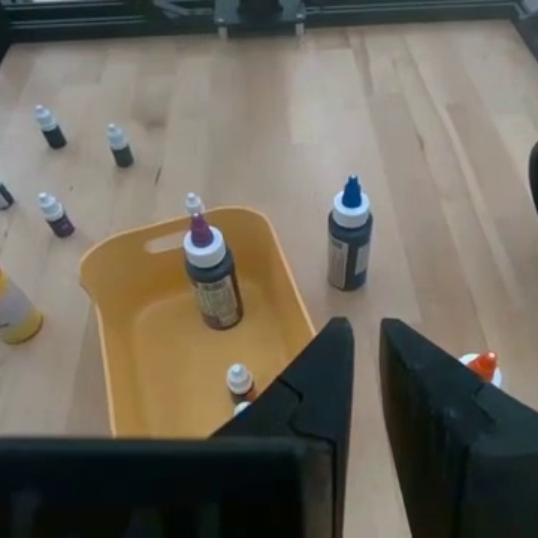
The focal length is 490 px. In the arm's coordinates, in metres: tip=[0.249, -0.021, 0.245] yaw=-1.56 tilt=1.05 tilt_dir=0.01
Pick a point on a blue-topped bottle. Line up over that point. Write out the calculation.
Blue-topped bottle: at (350, 217)
Spot straight below the gripper: below the image
Error right in the image ≈ 0.013 m
Error up in the image ≈ 0.201 m
Image right, in the arm's axes = (cos(yaw), sin(yaw)) = (cos(-1.56), sin(-1.56)) = (0.011, -1.000)
Image up, in the arm's axes = (-sin(yaw), cos(yaw)) = (1.000, 0.011)
Move = error right * image right + error up * image up = 0.013 * (0.011, -1.000) + 0.201 * (1.000, 0.011) = (0.201, -0.011) m
Target = tip + move = (0.249, -0.021) + (0.201, -0.011) = (0.450, -0.032) m
Length of the move = sqrt(0.201^2 + (-0.011)^2) = 0.201 m
Lined up to begin with (within 0.02 m)? 0.201 >= 0.02, so no
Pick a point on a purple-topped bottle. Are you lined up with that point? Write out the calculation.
Purple-topped bottle: at (209, 262)
Spot straight below the gripper: below the image
Error right in the image ≈ -0.084 m
Error up in the image ≈ 0.160 m
Image right, in the arm's axes = (cos(yaw), sin(yaw)) = (cos(-1.56), sin(-1.56)) = (0.011, -1.000)
Image up, in the arm's axes = (-sin(yaw), cos(yaw)) = (1.000, 0.011)
Move = error right * image right + error up * image up = -0.084 * (0.011, -1.000) + 0.160 * (1.000, 0.011) = (0.159, 0.086) m
Target = tip + move = (0.249, -0.021) + (0.159, 0.086) = (0.408, 0.065) m
Length of the move = sqrt(0.159^2 + 0.086^2) = 0.181 m
Lined up (within 0.02 m)? 0.181 >= 0.02, so no
